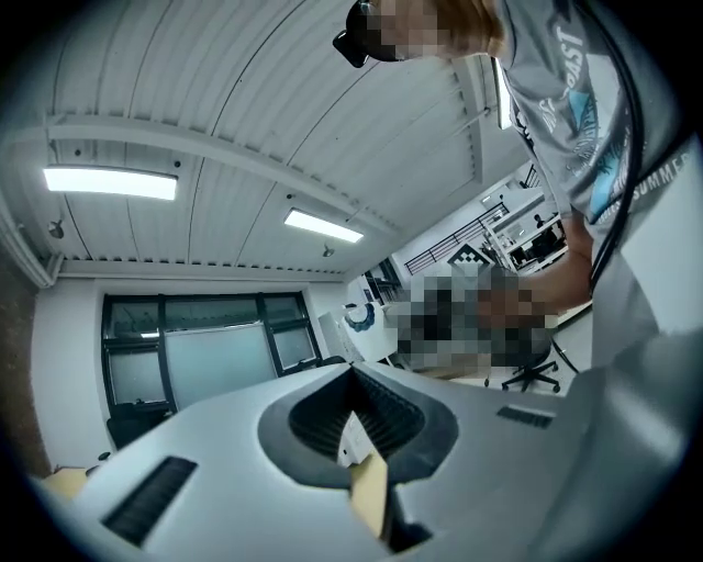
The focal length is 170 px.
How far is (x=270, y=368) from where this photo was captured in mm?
2498

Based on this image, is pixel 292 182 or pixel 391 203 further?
pixel 391 203

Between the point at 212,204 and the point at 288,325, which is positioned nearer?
the point at 212,204

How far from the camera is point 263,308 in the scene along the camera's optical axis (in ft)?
9.748

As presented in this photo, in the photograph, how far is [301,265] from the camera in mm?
3294

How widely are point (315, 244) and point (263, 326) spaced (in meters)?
1.822

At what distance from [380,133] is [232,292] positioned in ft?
10.466

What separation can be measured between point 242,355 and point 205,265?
1525mm

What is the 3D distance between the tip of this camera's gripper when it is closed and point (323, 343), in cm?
334.8

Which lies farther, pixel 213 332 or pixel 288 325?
pixel 288 325

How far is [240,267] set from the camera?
238.2cm

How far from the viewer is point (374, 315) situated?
28.3cm

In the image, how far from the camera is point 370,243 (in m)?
3.797

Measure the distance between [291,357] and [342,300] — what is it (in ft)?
6.086

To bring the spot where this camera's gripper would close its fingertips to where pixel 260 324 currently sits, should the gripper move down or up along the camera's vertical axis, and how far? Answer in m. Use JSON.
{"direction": "down", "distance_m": 0.751}

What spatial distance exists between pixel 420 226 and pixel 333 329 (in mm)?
2867

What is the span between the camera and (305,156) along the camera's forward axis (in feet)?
4.559

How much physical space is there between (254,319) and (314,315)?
1193 millimetres

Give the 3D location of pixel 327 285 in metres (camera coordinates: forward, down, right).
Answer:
(4.098, 0.113, -0.644)

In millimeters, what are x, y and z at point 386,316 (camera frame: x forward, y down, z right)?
(292, 64, 59)

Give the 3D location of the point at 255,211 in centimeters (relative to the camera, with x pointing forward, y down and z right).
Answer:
(167.4, -81.7, -114.0)

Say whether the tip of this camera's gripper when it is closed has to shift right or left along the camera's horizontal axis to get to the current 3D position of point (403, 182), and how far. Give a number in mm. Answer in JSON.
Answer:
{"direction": "right", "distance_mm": 786}

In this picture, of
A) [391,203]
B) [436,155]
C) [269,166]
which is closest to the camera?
[269,166]

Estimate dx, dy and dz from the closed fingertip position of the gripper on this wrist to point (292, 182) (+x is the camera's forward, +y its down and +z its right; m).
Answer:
(1.364, -1.055, -0.624)

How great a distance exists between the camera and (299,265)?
10.613 ft

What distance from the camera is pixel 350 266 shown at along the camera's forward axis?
14.984 ft

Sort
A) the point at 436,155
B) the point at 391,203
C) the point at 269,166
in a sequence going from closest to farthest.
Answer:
the point at 269,166 → the point at 436,155 → the point at 391,203
